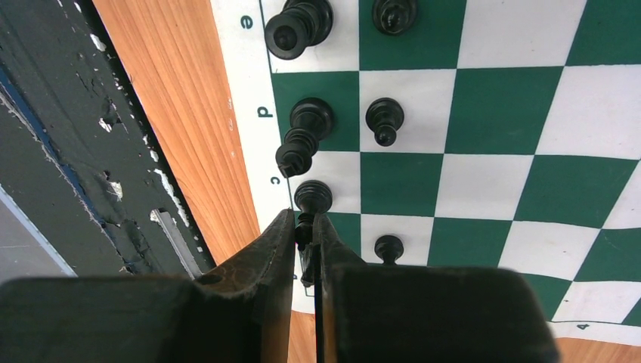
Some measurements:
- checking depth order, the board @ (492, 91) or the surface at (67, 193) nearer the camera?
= board @ (492, 91)
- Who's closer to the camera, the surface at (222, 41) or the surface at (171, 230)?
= surface at (222, 41)
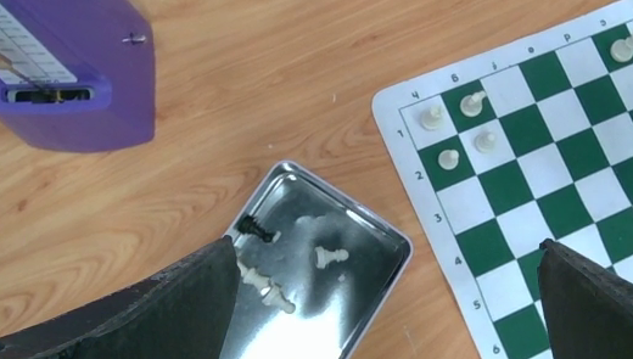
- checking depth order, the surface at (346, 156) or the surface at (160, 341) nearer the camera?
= surface at (160, 341)
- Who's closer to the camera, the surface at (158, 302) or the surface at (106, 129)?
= surface at (158, 302)
